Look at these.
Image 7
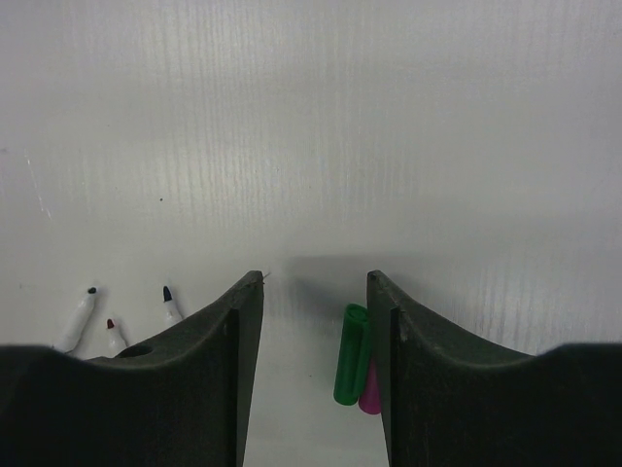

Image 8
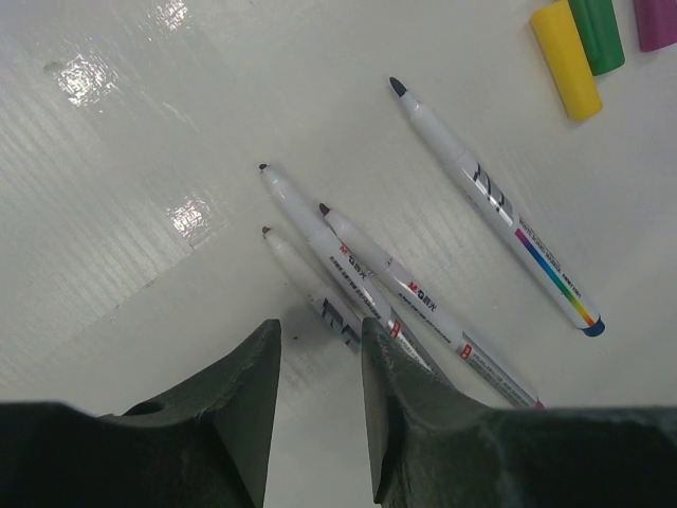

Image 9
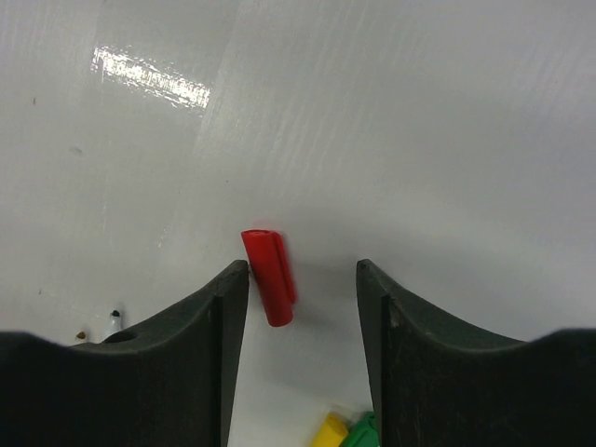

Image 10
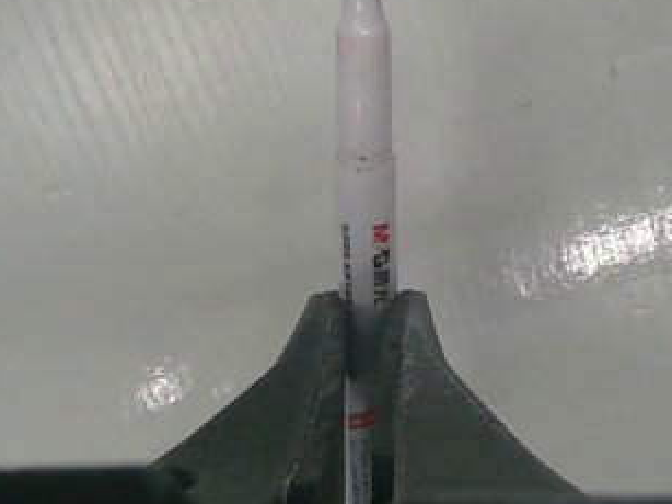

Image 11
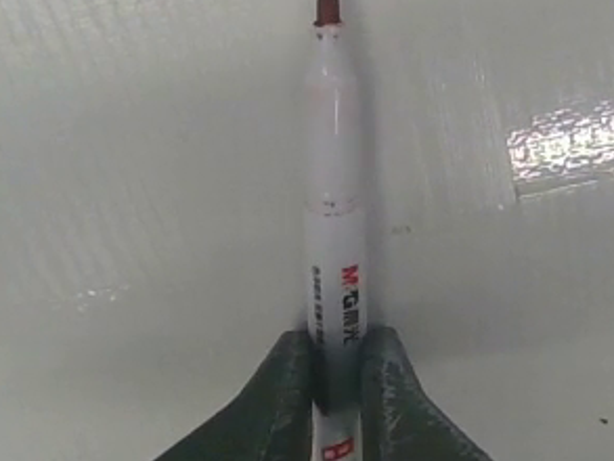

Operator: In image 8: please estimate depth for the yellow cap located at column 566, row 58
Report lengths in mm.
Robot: About 141 millimeters.
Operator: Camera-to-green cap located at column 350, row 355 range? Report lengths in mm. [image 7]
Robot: About 155 millimeters from the camera.
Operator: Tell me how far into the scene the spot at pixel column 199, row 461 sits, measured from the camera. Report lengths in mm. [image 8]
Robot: Approximately 61 millimeters.
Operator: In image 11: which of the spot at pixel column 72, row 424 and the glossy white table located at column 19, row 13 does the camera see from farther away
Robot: The spot at pixel column 72, row 424 is more distant.
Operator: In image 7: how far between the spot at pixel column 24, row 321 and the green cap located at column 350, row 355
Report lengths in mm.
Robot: Approximately 176 millimeters.
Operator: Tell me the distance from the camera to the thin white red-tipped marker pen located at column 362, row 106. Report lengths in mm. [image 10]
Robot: Its depth is about 124 millimeters.
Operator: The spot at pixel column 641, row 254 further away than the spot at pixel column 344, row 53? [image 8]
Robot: Yes.
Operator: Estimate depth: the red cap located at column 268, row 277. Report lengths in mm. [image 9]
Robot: Estimated at 147 millimeters.
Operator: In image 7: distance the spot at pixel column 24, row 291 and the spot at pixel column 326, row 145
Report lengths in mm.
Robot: They're about 176 millimeters apart.
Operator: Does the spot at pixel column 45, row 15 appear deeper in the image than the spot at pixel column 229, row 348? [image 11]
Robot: No.
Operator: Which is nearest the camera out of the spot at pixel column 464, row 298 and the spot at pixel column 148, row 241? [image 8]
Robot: Looks like the spot at pixel column 148, row 241.
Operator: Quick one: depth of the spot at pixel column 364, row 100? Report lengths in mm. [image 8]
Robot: I'd estimate 141 millimeters.
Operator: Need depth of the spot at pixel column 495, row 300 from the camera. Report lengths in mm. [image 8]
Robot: 168 millimeters.
